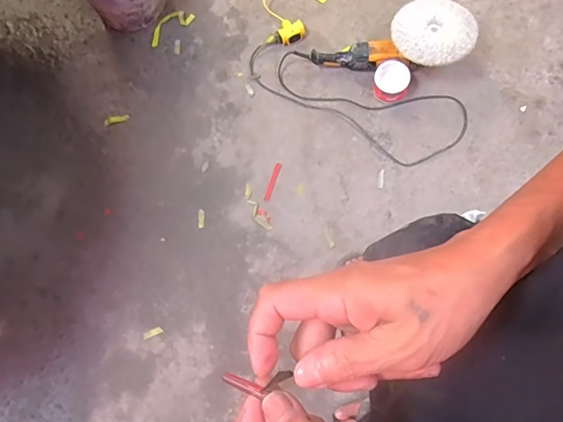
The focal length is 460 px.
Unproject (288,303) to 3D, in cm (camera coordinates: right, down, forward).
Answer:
(0.4, 5.1, 25.4)

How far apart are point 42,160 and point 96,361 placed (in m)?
0.653

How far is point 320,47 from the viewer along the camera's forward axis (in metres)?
1.491

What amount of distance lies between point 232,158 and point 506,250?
4.034 feet

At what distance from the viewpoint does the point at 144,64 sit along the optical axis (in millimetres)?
1510

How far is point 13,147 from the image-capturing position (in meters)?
1.458

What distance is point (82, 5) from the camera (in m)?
1.574

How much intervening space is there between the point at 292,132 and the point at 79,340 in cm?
89.1

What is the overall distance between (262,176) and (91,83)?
64.2 cm

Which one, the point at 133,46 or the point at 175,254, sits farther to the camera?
the point at 133,46

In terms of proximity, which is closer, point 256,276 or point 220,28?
point 256,276

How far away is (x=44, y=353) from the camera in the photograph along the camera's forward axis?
1325mm

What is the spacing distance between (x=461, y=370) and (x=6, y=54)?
170.4 centimetres

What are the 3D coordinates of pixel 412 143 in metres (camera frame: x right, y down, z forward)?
(0.406, -0.208, 1.406)

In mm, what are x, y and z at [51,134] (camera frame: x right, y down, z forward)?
(-736, -246, 1454)

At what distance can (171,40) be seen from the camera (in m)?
1.534

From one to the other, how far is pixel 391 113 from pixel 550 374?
127.3cm

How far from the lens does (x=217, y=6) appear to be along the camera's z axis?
5.057ft

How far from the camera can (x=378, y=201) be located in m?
1.374

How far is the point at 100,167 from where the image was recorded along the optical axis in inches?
56.70
